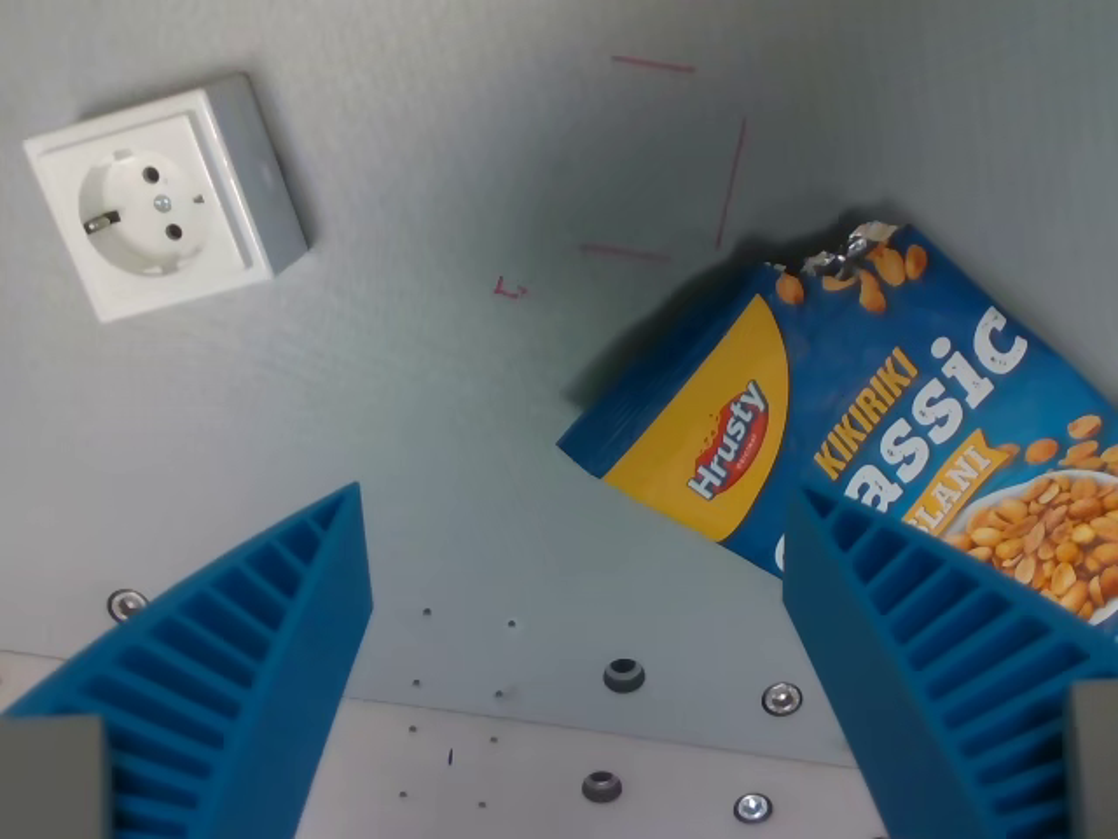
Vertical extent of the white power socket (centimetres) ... 4.7
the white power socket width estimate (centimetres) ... 7.3
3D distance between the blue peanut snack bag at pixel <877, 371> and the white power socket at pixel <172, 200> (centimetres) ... 24.5
